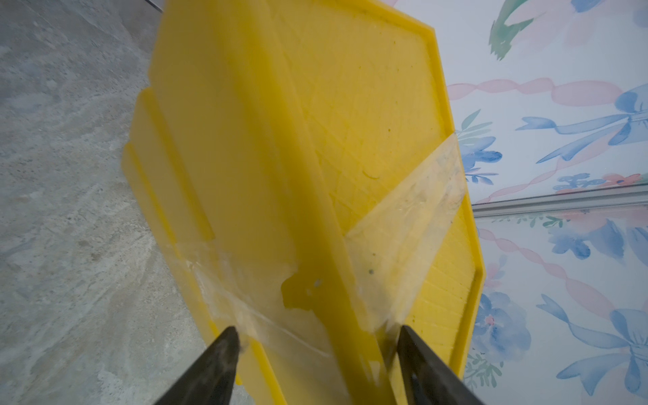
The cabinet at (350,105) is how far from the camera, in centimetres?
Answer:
9.1 centimetres
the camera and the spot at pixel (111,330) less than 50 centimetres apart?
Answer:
yes
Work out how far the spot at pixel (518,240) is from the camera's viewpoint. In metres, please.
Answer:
0.596 metres
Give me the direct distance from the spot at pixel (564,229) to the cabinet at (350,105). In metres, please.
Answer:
0.741 metres
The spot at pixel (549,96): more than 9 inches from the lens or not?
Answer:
yes
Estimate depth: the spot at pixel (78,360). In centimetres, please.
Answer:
17.9 centimetres
